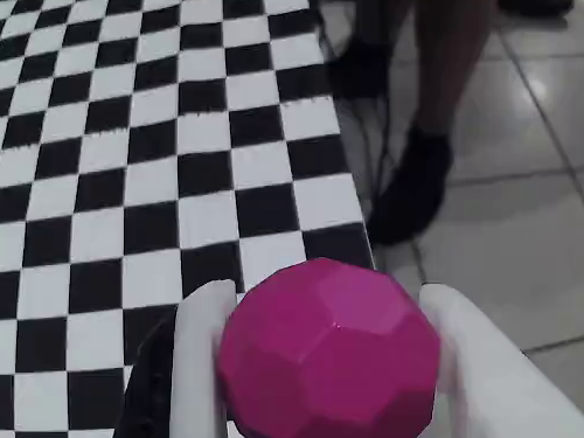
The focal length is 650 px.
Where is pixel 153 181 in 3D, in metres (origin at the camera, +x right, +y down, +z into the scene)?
(-0.050, -0.013, 0.225)

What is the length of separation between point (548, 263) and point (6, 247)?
1066 mm

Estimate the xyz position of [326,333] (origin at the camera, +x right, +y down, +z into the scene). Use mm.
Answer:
(4, 15, 86)

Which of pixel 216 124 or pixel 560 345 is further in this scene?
pixel 560 345

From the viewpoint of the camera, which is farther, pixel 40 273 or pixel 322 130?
pixel 322 130

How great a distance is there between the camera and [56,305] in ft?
0.644

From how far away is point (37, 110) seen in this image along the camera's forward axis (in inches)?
9.96

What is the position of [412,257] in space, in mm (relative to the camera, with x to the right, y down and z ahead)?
(214, 69, 1126)

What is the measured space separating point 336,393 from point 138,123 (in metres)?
0.184

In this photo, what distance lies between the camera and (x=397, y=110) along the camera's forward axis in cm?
127.0

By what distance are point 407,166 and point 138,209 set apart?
101.6 centimetres

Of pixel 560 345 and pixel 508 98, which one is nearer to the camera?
pixel 560 345

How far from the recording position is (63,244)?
0.691 feet

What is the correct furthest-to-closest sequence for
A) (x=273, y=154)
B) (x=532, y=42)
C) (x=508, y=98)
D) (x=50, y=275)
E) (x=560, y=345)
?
1. (x=532, y=42)
2. (x=508, y=98)
3. (x=560, y=345)
4. (x=273, y=154)
5. (x=50, y=275)

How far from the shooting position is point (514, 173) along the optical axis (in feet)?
4.054

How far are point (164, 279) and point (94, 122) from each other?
0.275 ft

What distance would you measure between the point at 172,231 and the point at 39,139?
81mm

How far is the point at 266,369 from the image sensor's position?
88 millimetres

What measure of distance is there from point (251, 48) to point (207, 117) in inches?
1.71

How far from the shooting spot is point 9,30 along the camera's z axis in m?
0.291

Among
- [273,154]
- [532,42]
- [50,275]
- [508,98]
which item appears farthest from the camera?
[532,42]

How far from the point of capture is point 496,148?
1.276 meters

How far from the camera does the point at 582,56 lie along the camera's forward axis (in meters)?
1.467
